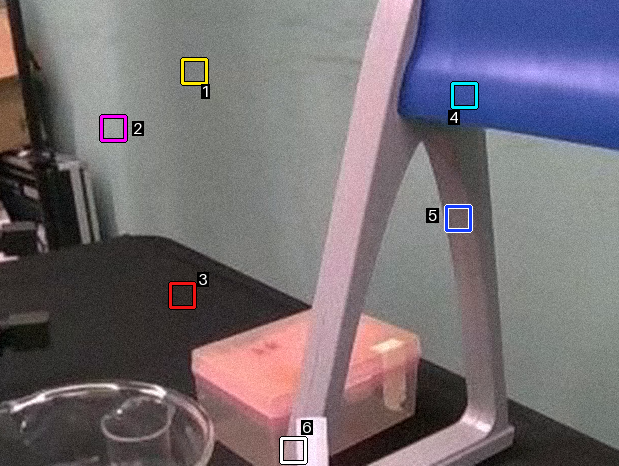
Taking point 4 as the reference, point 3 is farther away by 39.2 centimeters.
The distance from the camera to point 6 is 36.6 centimeters.
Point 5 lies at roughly 39.9 centimeters from the camera.
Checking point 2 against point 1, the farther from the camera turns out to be point 2.
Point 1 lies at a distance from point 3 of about 70.7 centimeters.
